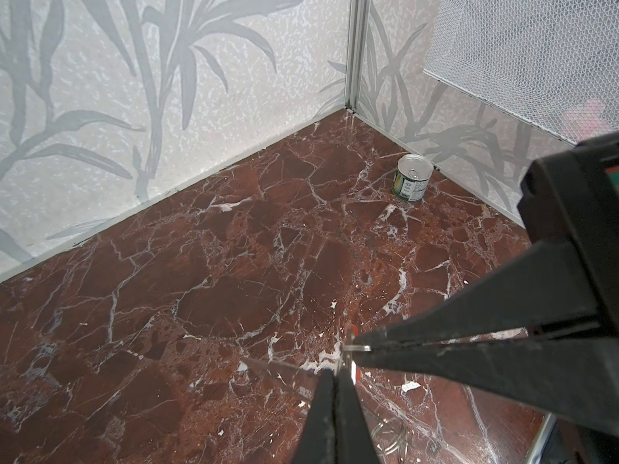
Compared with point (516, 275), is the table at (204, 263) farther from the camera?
Yes.
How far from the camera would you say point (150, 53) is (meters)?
0.475 meters.
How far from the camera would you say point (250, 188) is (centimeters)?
60.3 centimeters.
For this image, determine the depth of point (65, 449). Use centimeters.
36.1 centimeters.
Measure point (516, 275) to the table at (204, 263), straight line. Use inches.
19.5 inches.
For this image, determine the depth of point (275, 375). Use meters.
0.391 meters.
